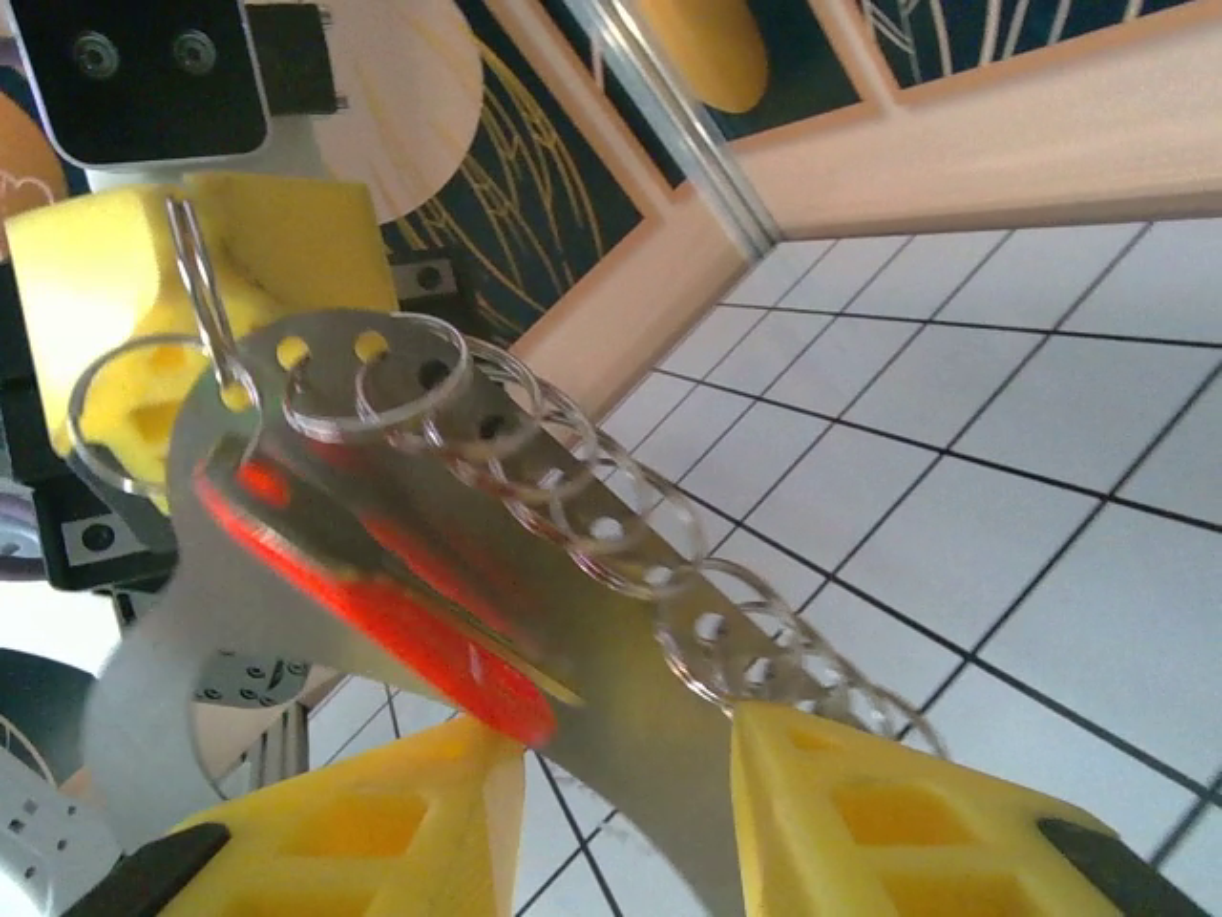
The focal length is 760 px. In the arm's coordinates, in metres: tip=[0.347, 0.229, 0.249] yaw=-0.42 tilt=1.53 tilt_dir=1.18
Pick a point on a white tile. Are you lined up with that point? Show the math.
White tile: pixel (1117, 635)
Where the gripper would land if it went straight down: (627, 744)
Error right in the picture ≈ 0.086 m
Error up in the picture ≈ 0.166 m
Picture right, in the arm's axes = (cos(yaw), sin(yaw)) = (cos(-0.42), sin(-0.42)) = (0.913, -0.408)
Picture up, in the arm's axes = (-sin(yaw), cos(yaw)) = (0.408, 0.913)
Move = error right · picture right + error up · picture up = 0.086 · (0.913, -0.408) + 0.166 · (0.408, 0.913) = (0.146, 0.116) m
New position = tip + move = (0.347, 0.229) + (0.146, 0.116) = (0.493, 0.345) m
Length of the move = √(0.146² + 0.116²) = 0.186 m
Lined up (within 0.02 m)? 0.186 ≥ 0.02, so no
